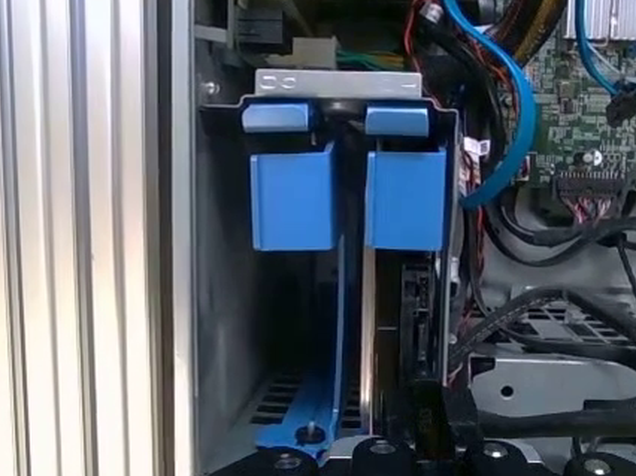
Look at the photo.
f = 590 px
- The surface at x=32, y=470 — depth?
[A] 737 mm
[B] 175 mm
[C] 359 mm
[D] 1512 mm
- C
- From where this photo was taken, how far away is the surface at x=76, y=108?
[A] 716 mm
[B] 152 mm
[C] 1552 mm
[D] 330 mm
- D
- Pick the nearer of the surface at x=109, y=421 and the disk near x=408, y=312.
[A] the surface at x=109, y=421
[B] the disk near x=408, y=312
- B
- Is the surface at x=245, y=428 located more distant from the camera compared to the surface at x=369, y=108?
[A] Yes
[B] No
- A
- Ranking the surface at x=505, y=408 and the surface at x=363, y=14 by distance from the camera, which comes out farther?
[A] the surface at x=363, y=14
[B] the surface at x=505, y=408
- A
